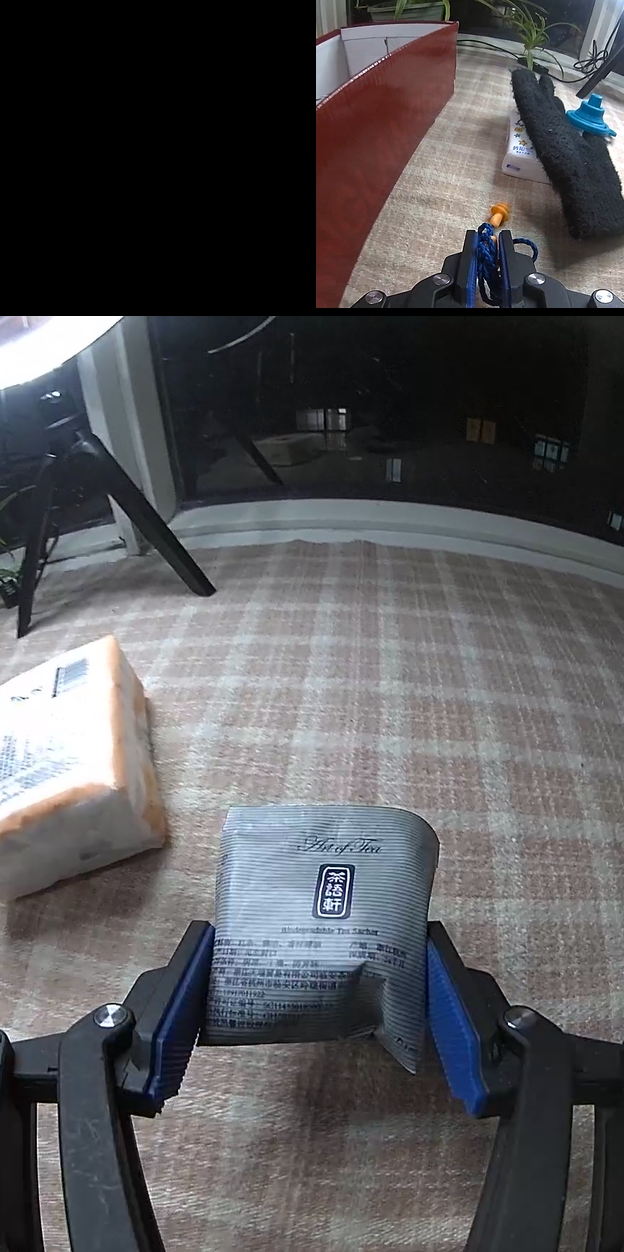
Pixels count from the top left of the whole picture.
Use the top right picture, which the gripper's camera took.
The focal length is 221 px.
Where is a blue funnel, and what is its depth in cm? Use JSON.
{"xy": [589, 117], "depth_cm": 23.7}
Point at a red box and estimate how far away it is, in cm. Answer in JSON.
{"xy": [324, 170], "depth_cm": 8.4}
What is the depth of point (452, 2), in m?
0.360
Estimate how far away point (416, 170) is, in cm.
18.5
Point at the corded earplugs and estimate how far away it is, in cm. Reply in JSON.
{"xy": [486, 257], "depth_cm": 10.4}
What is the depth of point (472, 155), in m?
0.203
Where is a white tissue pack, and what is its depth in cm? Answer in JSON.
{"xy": [520, 152], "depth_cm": 17.4}
